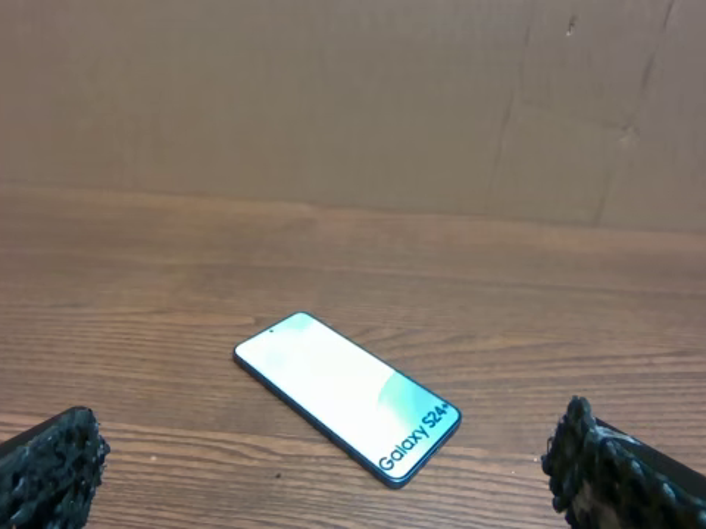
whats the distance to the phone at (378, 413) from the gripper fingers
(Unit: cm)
22.6 cm
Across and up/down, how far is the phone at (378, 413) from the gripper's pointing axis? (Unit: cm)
right 2.9 cm and down 15.1 cm
